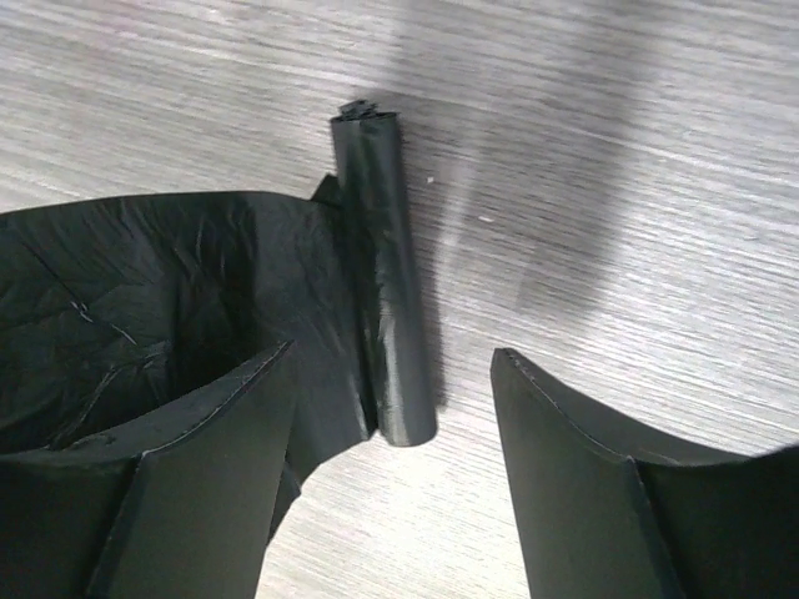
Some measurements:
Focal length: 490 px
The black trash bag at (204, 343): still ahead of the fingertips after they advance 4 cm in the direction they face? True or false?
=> False.
